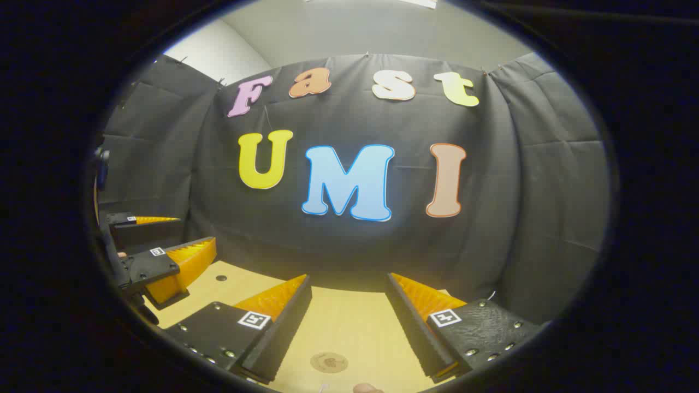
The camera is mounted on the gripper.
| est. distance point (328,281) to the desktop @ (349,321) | 245 mm |
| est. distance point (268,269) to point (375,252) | 507 mm |
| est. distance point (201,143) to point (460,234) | 1412 mm |
